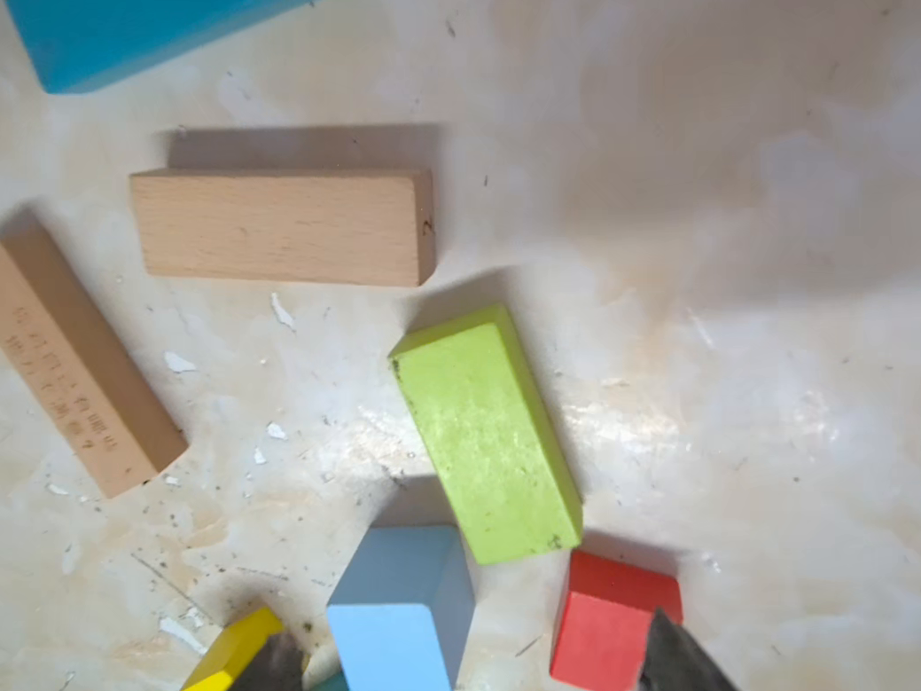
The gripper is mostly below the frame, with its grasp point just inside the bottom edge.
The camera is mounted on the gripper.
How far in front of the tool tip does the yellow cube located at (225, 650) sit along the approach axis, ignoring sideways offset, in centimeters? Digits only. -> 6.8
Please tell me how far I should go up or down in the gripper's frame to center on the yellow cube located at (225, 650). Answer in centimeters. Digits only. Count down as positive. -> 8.9
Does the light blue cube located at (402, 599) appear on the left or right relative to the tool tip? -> left
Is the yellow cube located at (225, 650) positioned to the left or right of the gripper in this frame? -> left
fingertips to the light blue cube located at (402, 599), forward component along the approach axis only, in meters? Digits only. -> 0.047
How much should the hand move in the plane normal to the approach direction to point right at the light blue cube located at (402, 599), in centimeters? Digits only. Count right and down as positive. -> [-2.1, 4.1]
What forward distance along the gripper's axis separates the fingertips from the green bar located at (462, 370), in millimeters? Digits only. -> 64
